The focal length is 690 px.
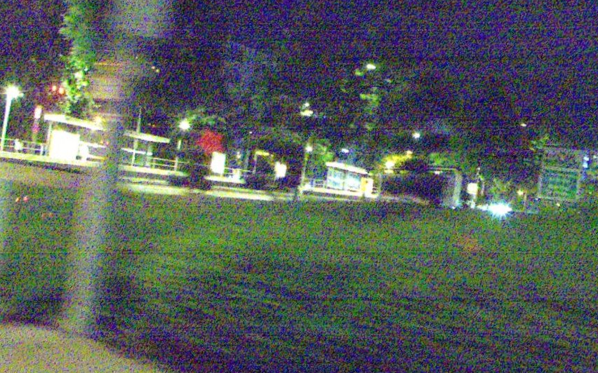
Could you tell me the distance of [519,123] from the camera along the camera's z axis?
65202mm

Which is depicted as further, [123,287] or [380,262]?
[123,287]

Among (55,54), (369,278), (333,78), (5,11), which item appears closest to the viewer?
(369,278)

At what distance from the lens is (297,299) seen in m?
4.76

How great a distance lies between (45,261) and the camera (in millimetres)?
7995

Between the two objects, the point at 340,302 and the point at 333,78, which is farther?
the point at 333,78

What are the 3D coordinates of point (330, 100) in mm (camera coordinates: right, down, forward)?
(1874, -4830, 40611)

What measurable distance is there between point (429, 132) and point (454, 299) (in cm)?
840

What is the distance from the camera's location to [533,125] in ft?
249

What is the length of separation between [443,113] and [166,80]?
20.6m

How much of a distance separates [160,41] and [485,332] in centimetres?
345

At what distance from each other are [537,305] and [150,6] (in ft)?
12.3

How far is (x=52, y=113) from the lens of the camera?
212 feet

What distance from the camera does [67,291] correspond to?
6760 millimetres

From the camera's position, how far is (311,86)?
40.4 metres

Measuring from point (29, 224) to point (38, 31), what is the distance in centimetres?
5701

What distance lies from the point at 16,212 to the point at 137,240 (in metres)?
2.98

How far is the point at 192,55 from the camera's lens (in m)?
29.8

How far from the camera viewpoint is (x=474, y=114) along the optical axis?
217 feet

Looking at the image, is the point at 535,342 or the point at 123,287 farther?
the point at 123,287

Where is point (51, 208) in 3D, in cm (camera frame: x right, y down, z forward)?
(-403, 35, 1132)

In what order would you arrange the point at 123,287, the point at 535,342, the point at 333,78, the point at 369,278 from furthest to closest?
the point at 333,78 → the point at 123,287 → the point at 369,278 → the point at 535,342

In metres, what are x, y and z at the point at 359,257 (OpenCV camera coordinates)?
(0.42, 0.48, 4.79)
